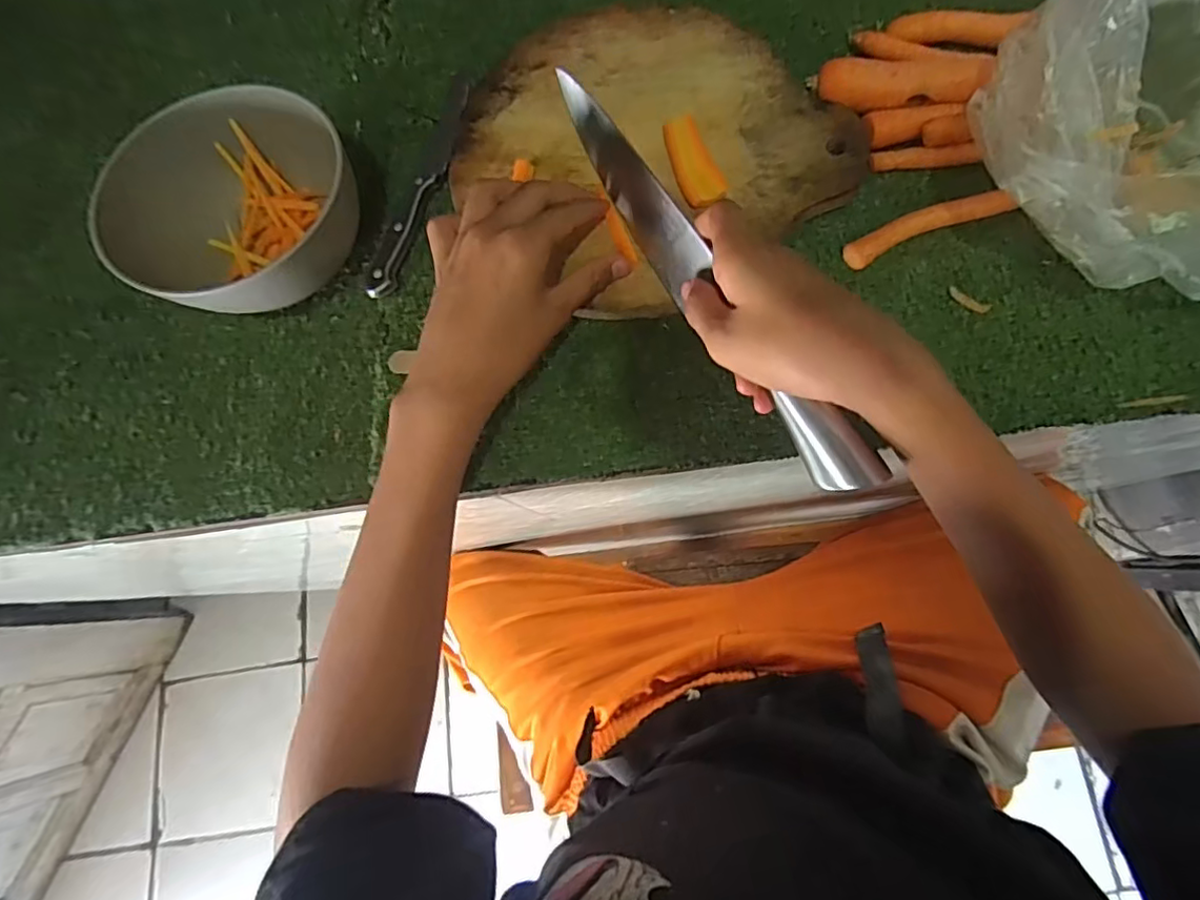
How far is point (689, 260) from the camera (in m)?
0.337
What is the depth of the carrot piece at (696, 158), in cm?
39.5
